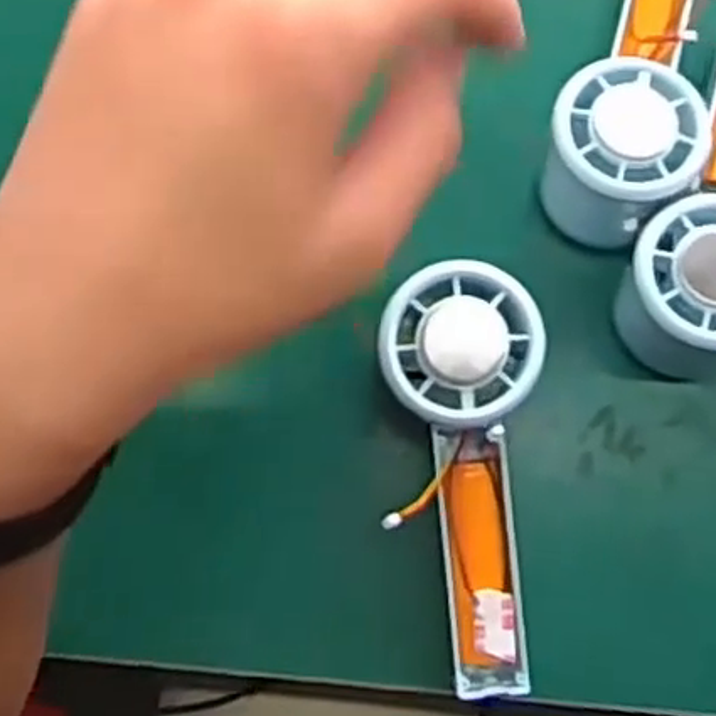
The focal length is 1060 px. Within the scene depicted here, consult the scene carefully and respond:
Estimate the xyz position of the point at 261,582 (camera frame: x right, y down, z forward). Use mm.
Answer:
(-38, 90, 440)

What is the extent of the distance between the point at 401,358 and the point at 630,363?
107 millimetres

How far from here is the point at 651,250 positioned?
374mm

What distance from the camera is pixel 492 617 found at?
1.254 ft

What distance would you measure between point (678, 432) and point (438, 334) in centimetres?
12.1

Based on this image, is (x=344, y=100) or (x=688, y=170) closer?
(x=344, y=100)

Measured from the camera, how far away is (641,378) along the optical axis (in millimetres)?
423

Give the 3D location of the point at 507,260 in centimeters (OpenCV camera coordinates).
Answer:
(6.2, -4.1, 43.3)

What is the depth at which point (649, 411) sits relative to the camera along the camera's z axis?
0.423 meters

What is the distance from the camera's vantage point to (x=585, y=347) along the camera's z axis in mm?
427

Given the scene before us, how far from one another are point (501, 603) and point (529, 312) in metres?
0.104

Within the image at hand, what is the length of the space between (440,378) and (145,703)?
0.350m

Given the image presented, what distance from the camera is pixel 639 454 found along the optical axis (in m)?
0.422

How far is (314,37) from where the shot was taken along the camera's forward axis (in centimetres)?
20.3

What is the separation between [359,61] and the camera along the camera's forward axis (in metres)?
0.209

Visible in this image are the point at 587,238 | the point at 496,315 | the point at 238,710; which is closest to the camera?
the point at 496,315

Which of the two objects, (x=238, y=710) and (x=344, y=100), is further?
(x=238, y=710)

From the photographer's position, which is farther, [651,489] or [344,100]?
[651,489]

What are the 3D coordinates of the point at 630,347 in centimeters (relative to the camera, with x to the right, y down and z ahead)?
(11.0, -0.5, 42.2)

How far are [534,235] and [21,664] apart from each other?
0.246 m

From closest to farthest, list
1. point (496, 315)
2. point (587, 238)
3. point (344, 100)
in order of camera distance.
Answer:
point (344, 100), point (496, 315), point (587, 238)

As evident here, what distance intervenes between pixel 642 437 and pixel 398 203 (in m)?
0.225

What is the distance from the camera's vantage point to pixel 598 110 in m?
0.381
